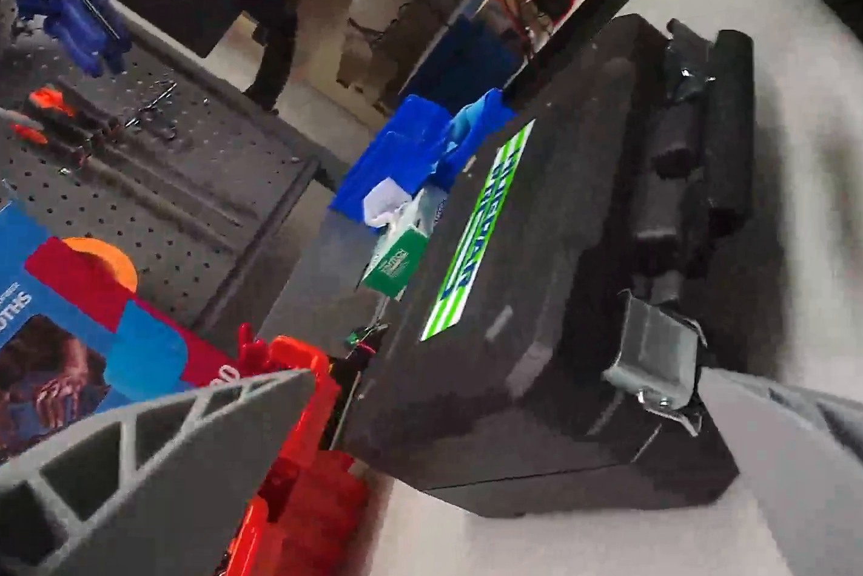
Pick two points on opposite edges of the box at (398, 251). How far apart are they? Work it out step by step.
Physical size ~ 15.9 cm
Edge pixels: (379, 290), (432, 184)
Size in the image = sqrt((432 - 379)**2 + (290 - 184)**2) = 119 px
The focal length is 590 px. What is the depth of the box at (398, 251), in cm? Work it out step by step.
Depth = focal length * physical size / size in the image = 590 * 15.9 / 119 = 78.8 cm
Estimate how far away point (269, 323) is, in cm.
67.0
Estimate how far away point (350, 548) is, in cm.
50.9
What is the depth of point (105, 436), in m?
0.07
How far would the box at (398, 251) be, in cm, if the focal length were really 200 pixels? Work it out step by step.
Depth = focal length * physical size / size in the image = 200 * 15.9 / 119 = 26.7 cm
